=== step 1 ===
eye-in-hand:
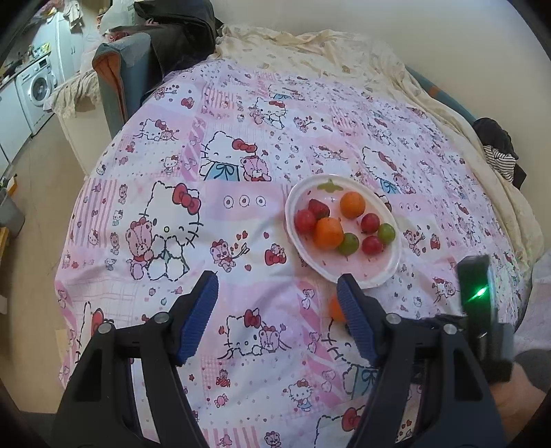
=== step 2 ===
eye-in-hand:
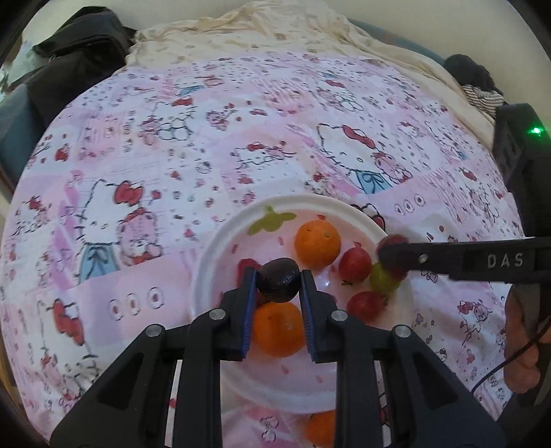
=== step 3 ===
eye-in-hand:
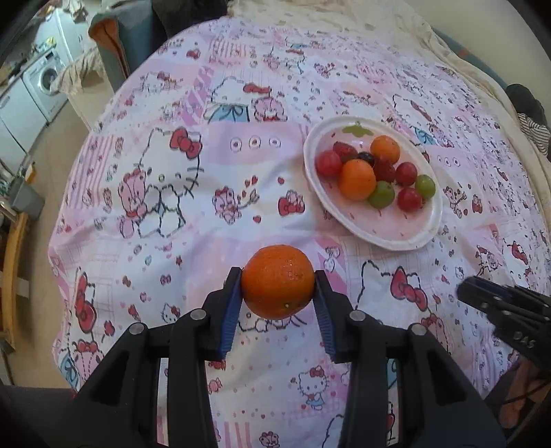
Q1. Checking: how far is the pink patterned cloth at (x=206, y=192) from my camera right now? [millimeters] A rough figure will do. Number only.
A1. 213

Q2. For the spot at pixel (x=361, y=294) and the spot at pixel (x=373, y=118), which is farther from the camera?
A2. spot at pixel (x=373, y=118)

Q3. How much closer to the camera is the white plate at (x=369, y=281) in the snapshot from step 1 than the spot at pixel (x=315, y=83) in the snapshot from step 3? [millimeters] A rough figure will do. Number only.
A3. 59

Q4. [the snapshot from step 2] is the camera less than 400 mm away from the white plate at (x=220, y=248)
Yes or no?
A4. yes

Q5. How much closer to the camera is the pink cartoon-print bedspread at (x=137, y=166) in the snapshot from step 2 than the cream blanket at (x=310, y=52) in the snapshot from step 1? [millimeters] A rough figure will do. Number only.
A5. 760

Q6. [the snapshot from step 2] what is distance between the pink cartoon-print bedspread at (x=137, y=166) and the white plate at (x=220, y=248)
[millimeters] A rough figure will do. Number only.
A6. 161

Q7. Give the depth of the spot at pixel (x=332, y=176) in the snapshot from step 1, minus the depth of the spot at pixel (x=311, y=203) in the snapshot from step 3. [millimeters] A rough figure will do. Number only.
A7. 139

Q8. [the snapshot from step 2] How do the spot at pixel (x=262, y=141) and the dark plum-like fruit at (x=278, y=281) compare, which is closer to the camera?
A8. dark plum-like fruit at (x=278, y=281)

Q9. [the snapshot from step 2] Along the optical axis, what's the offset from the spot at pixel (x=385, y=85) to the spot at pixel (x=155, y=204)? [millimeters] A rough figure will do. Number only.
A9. -288

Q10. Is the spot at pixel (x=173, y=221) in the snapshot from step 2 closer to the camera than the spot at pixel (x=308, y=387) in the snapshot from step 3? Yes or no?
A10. no

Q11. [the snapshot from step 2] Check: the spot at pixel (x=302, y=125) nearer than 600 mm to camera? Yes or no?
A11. yes

